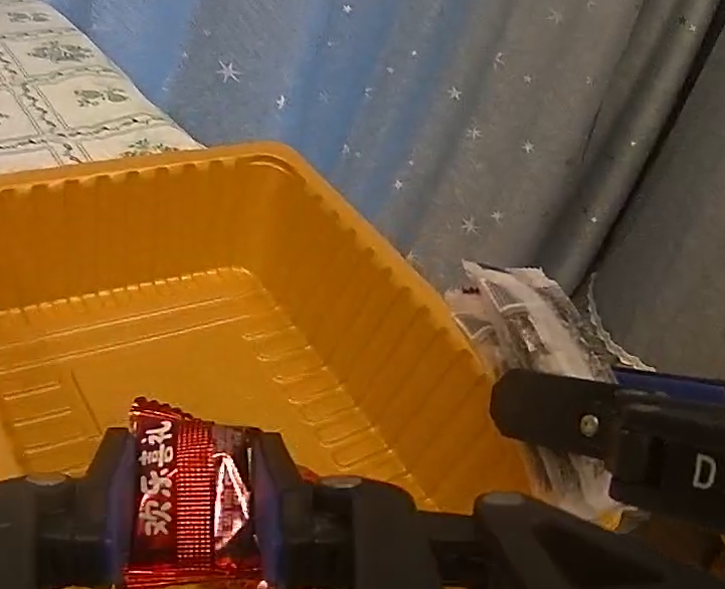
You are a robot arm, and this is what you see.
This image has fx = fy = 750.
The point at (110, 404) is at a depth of 32.5 centimeters.
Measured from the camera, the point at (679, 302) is 111.1 centimeters away.
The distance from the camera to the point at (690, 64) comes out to 108.7 centimeters.
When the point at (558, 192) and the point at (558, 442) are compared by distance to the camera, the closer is the point at (558, 442).
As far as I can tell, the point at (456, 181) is 119.4 centimeters from the camera.
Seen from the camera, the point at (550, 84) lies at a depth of 108.2 centimeters.
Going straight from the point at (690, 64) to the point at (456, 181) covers 43.8 centimeters.
